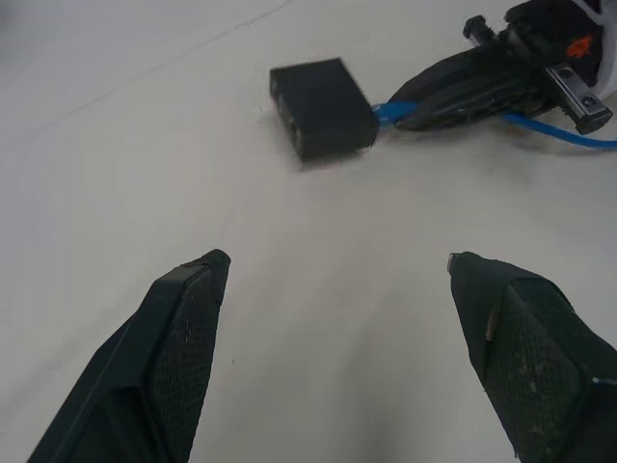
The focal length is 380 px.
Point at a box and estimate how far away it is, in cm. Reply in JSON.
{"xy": [323, 107], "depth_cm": 20.3}
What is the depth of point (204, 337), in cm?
8.4
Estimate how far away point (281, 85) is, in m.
0.212
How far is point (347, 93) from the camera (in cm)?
21.1
